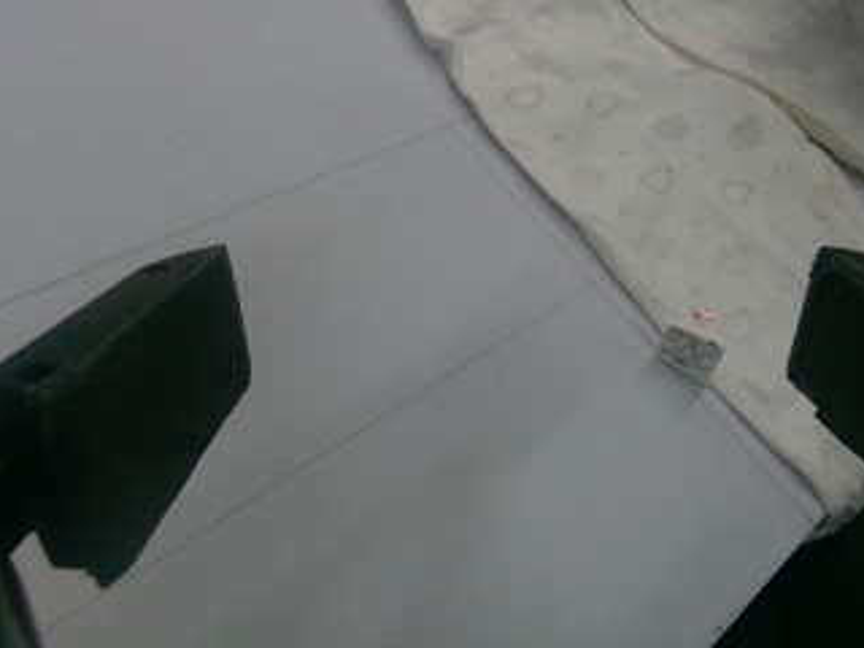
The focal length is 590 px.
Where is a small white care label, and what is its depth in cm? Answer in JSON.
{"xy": [695, 355], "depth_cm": 19.4}
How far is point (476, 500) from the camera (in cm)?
17.0
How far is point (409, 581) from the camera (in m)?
0.156
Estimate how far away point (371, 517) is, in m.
0.163
